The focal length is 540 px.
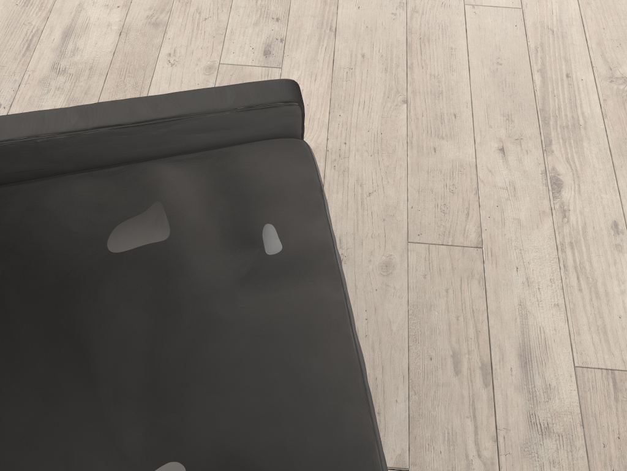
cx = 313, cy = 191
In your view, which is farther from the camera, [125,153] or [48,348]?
[125,153]

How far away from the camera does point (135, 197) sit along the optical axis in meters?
1.05

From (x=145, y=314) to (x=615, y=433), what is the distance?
118 centimetres

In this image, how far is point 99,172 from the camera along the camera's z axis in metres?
1.11

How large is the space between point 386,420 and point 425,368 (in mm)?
165

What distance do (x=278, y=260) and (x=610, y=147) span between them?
4.27 ft

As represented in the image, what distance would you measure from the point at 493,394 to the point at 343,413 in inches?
26.6

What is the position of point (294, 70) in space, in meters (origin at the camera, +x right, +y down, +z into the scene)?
(-0.06, -0.42, 1.87)

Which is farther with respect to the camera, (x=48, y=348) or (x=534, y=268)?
(x=534, y=268)

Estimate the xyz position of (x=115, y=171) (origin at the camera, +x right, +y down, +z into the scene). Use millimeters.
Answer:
(-407, -42, 1112)

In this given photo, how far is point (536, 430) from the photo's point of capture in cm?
134

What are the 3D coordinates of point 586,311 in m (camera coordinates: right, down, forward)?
(0.75, 0.33, 1.49)

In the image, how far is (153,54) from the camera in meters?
1.89

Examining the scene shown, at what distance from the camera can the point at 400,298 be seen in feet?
4.91

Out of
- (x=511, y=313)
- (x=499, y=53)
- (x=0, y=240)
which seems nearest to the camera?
(x=0, y=240)

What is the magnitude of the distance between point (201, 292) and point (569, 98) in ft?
4.82

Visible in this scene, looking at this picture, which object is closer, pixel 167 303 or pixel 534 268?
pixel 167 303

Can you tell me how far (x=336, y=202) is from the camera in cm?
163

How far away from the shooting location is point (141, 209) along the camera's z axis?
103 centimetres

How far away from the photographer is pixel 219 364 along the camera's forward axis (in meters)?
0.90

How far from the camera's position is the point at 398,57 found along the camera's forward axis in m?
1.90

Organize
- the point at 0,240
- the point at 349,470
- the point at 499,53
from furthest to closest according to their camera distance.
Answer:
the point at 499,53 → the point at 0,240 → the point at 349,470

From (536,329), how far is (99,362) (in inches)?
43.8
